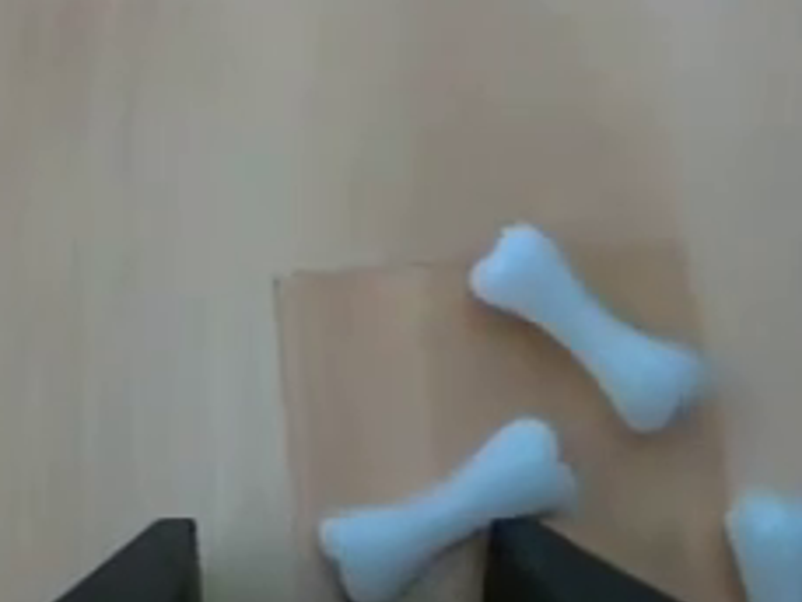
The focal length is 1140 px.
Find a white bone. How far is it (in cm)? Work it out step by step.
Position in the image: (372, 565)
Endpoints: (333, 574), (563, 455)
Size in pixels = sqrt((563 - 333)^2 + (574 - 455)^2) = 259 px
Real size: about 2.5 cm
Depth = focal length * real size / size in pixels = 1140 * 2.5 / 259 = 11.0 cm
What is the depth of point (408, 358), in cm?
11.7
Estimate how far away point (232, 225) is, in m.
0.123
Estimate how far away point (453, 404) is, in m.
0.115
